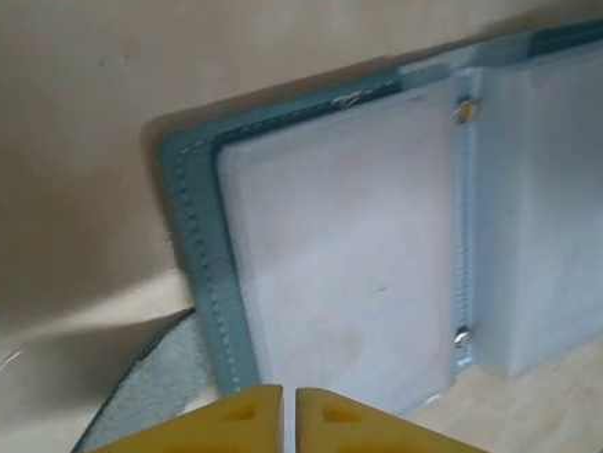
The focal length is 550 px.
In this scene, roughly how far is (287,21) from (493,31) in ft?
0.196

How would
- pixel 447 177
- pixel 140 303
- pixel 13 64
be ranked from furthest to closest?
pixel 447 177
pixel 140 303
pixel 13 64

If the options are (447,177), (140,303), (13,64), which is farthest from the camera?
(447,177)

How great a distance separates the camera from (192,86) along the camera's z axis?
103 millimetres

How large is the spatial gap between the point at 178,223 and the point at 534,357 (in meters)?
0.123

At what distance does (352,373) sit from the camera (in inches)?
5.66

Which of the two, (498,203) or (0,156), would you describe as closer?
(0,156)

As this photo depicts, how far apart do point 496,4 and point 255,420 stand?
0.375 feet

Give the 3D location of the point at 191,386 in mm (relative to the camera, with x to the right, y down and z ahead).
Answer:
(-26, 37, 126)

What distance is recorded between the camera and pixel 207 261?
4.45 inches

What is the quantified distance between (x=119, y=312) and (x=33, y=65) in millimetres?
51

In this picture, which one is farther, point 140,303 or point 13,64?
point 140,303

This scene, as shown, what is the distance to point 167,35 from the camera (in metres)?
0.097

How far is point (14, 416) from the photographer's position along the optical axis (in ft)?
0.356

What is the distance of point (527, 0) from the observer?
5.49 inches

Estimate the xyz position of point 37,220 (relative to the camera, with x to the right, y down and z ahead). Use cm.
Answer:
(-4.8, -0.1, 9.7)

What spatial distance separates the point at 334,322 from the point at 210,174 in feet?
0.166

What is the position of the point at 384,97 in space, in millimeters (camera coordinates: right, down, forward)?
(18, -29, 122)

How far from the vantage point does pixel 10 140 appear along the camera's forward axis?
90mm

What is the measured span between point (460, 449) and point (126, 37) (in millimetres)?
84

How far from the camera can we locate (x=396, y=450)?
7.3 centimetres

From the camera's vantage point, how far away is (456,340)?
0.165 meters

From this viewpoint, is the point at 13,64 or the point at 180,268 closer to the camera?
the point at 13,64
